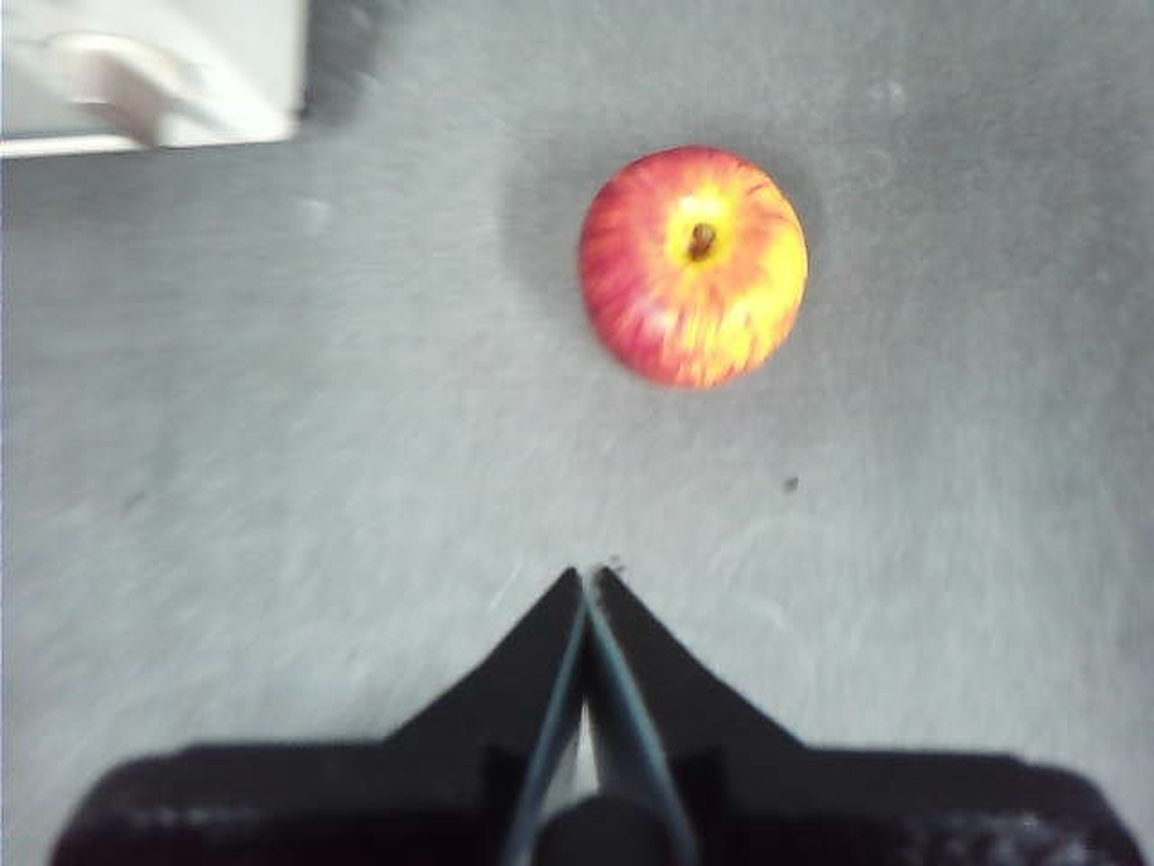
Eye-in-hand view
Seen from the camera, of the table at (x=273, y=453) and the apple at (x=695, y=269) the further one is the table.
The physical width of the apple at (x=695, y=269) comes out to 6.9 cm.
